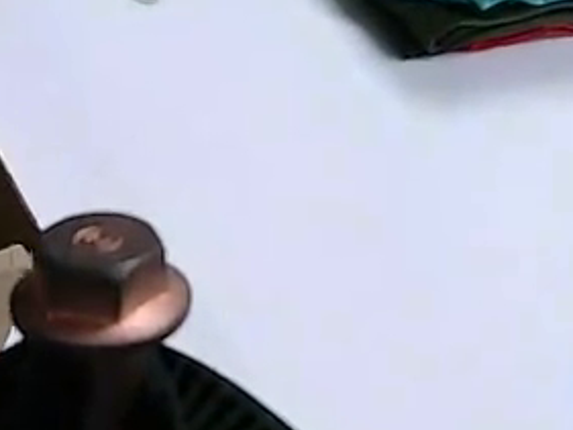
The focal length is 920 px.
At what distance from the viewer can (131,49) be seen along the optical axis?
0.38 metres

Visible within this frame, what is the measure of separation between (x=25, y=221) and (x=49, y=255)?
139 millimetres

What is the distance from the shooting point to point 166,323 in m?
0.11

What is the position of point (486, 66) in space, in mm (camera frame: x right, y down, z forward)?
(96, -73, 472)

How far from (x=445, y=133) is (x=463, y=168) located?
2.0 centimetres

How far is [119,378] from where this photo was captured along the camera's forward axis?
4.34 inches

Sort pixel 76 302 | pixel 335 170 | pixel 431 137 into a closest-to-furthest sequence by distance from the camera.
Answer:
pixel 76 302, pixel 335 170, pixel 431 137

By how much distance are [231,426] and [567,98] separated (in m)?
0.41

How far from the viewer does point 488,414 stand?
0.34m

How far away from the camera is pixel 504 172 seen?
1.398ft

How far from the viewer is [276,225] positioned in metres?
0.35

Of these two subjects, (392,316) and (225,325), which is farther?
(392,316)

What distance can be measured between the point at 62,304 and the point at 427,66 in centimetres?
37.0

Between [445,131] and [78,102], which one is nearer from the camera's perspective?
[78,102]

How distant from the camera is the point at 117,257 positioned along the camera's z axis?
104mm

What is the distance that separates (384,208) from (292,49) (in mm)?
91

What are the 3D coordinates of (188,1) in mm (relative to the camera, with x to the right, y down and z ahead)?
(-44, -97, 414)

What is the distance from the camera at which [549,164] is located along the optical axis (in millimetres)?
442

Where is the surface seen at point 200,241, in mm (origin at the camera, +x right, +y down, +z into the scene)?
(-31, 10, 333)

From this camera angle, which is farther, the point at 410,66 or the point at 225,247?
the point at 410,66

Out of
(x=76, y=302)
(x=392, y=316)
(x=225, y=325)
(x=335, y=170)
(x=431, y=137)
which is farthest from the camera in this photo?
(x=431, y=137)

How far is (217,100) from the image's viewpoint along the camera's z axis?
38.2 centimetres

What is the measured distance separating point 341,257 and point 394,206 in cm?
4.2
